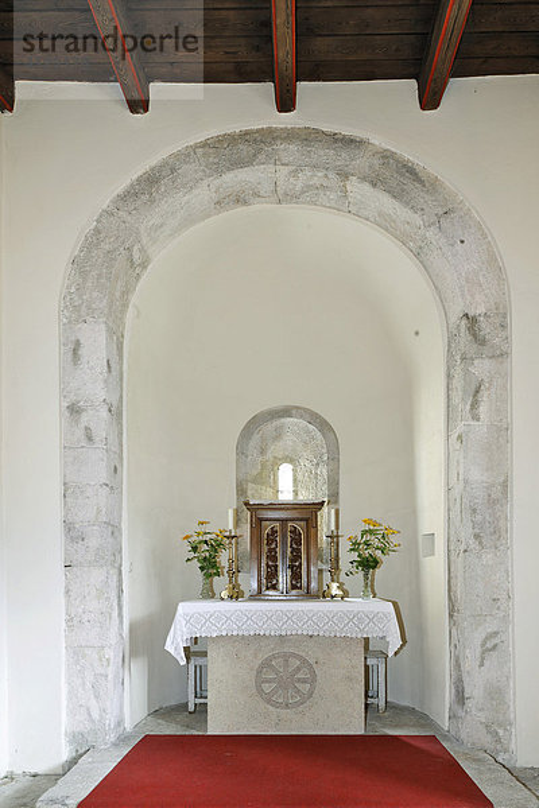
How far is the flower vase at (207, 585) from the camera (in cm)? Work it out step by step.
Edge pixels: (209, 576), (207, 599)
Real size ≈ 18.5 cm
Size in the image = √((209 - 207)² + (599 - 576)²) = 23 px
Focal length ≈ 920 px
Distance = focal length × real size / size in the image = 920 × 18.5 / 23 = 740.0 cm
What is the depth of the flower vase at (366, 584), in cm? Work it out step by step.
Edge pixels: (366, 569), (367, 598)
Real size ≈ 23.0 cm
Size in the image = √((367 - 366)² + (598 - 569)²) = 29 px
Distance = focal length × real size / size in the image = 920 × 23.0 / 29 = 729.7 cm
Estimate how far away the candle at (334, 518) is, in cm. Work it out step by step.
Edge pixels: (334, 506), (333, 533)
Real size ≈ 21.3 cm
Size in the image = √((334 - 333)² + (533 - 506)²) = 27 px
Distance = focal length × real size / size in the image = 920 × 21.3 / 27 = 725.8 cm
